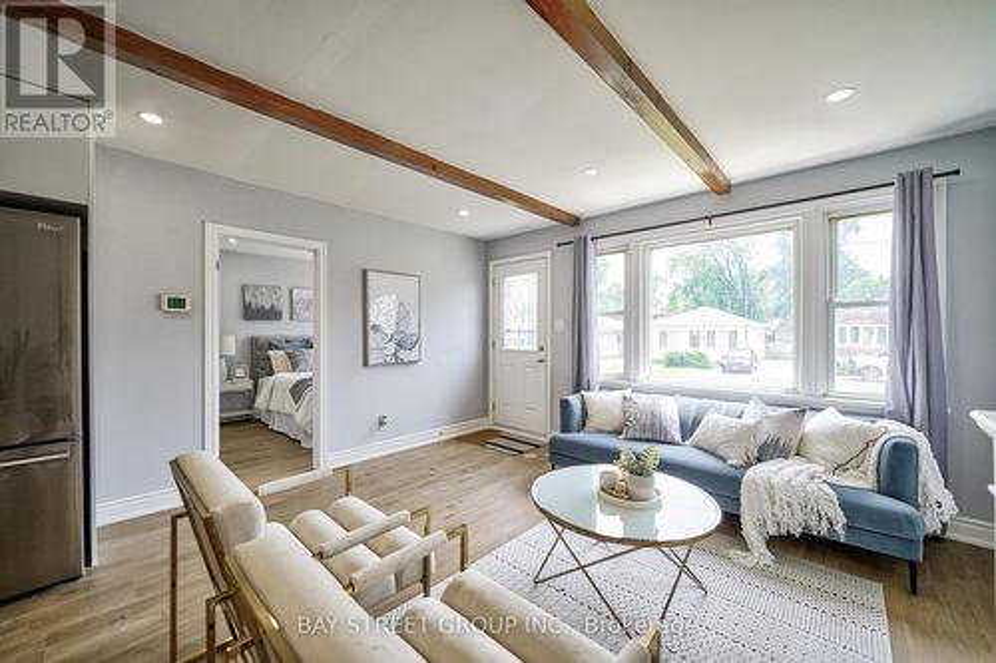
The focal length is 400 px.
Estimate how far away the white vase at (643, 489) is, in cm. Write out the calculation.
Edges: (626, 487), (656, 487)
Real span ≈ 14.6 cm
Span in the image = 656 − 626 = 30 px
Depth = focal length × real span ÷ span in the image = 400 × 14.6 ÷ 30 = 194.7 cm
